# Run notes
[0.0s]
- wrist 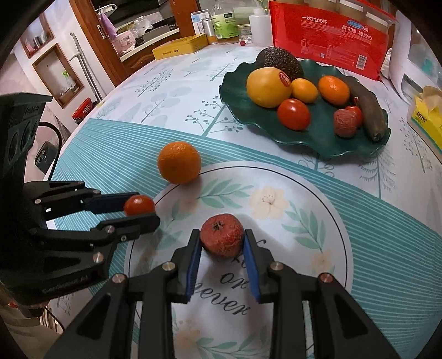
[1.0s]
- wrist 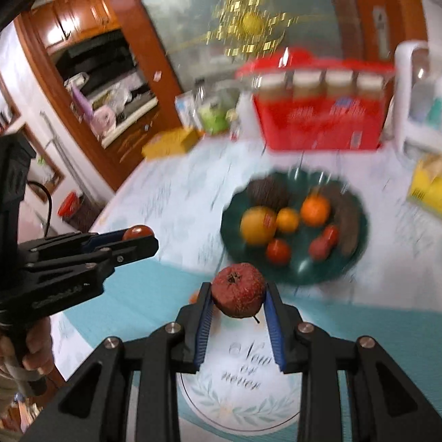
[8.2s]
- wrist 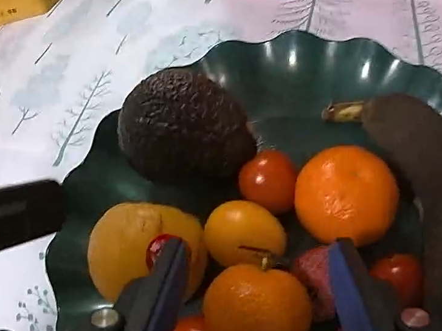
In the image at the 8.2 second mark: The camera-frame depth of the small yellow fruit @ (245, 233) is 15.1 centimeters.
